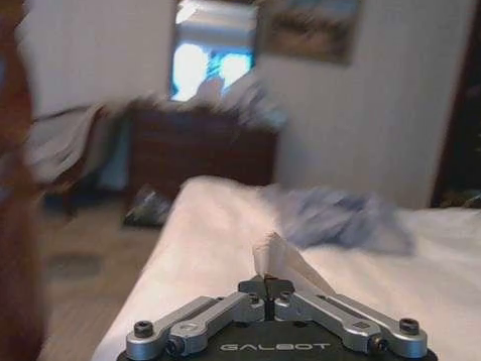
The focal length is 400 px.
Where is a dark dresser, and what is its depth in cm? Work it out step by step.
Location: (175, 145)
Edge pixels: (130, 153), (276, 155)
Apparent size = sqrt((276 - 130)**2 + (155 - 153)**2) = 146 px
True size ~ 112.8 cm
Distance from the camera = focal length * true size / apparent size = 400 * 112.8 / 146 = 309.0 cm
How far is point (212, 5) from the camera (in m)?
3.28
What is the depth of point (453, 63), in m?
3.52
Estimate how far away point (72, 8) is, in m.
3.26
